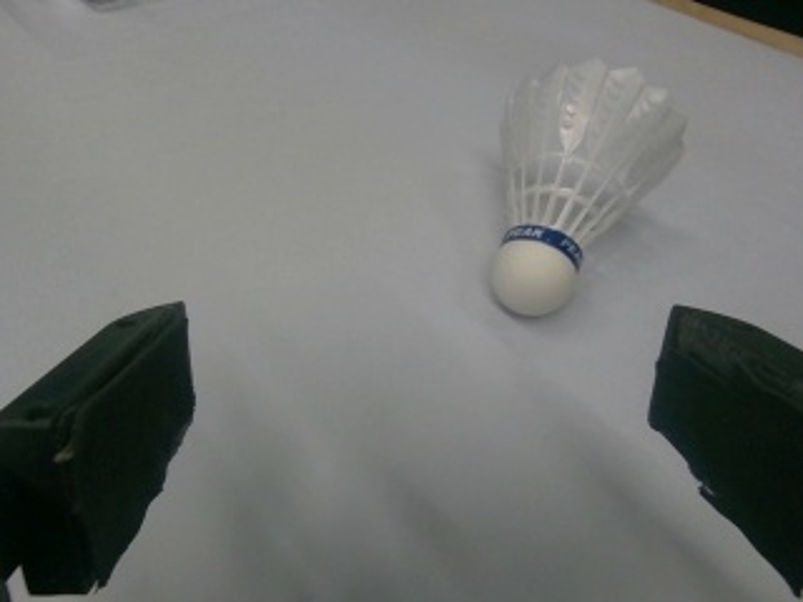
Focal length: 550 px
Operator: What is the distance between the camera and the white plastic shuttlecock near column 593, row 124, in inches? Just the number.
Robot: 6.8
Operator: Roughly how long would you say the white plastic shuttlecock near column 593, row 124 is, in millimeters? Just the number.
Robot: 69
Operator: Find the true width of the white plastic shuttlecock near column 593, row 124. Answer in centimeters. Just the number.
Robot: 4.9
